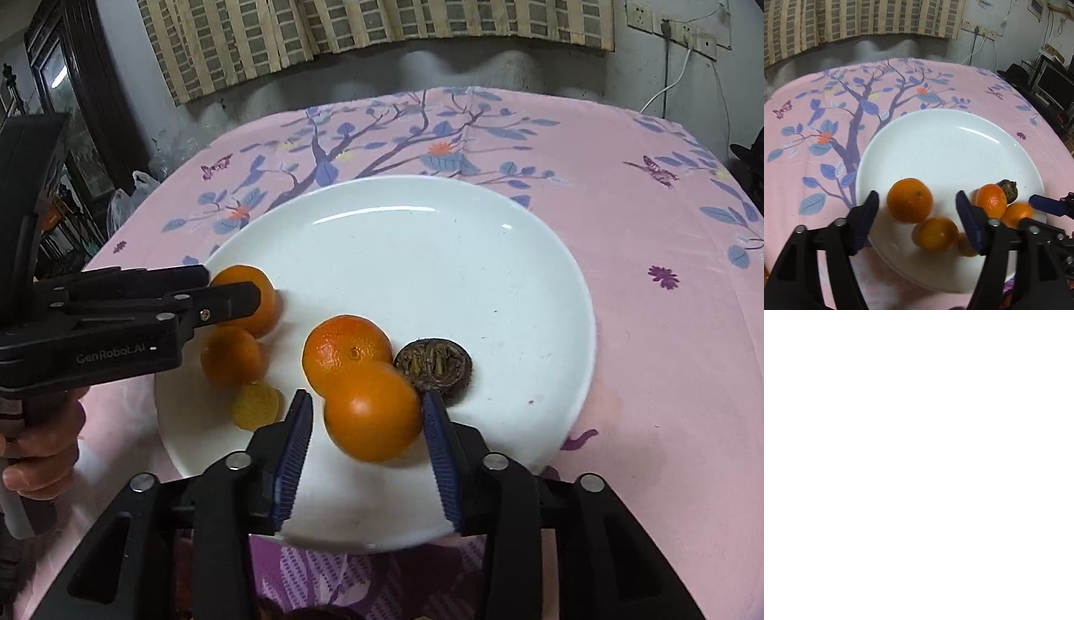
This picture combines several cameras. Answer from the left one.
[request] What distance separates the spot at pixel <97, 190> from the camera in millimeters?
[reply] The image puts the spot at pixel <97, 190> at a depth of 1146 mm.
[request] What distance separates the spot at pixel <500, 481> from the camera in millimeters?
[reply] The image puts the spot at pixel <500, 481> at a depth of 69 mm.
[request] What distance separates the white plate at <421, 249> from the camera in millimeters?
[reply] The image puts the white plate at <421, 249> at a depth of 230 mm.
